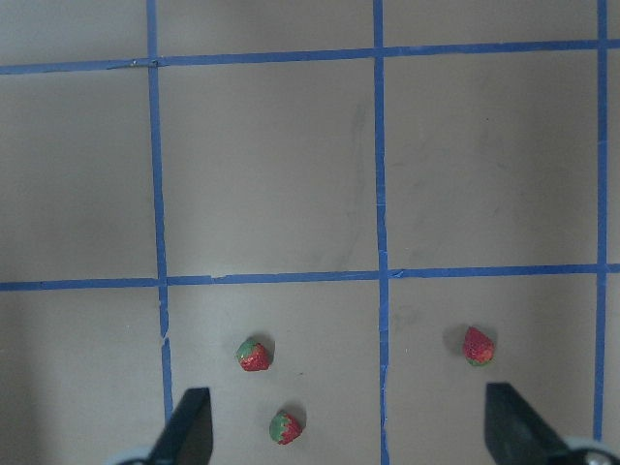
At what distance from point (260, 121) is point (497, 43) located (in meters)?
0.263

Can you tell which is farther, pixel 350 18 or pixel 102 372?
pixel 102 372

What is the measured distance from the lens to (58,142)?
0.487 metres

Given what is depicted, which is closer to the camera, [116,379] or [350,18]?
[350,18]

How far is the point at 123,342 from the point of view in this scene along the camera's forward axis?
0.501 meters

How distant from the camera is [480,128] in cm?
47.8

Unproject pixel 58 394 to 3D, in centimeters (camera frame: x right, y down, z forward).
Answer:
(-28.6, 18.2, 50.7)

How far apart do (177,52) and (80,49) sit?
4.12 inches

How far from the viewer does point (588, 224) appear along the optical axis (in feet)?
1.582

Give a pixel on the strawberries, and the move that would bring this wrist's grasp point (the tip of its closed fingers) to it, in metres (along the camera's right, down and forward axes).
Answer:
(254, 356), offset (-0.072, 0.070, 0.312)

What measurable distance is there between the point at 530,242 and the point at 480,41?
0.723 ft

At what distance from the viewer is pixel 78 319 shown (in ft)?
1.642

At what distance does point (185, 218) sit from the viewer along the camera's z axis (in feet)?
1.611

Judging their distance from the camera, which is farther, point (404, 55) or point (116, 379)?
point (116, 379)

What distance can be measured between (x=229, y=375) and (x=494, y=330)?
298 millimetres

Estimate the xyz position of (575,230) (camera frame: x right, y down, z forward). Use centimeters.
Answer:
(28.5, -0.4, 48.3)

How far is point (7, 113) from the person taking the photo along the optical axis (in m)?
0.486

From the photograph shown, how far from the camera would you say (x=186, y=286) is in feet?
1.628
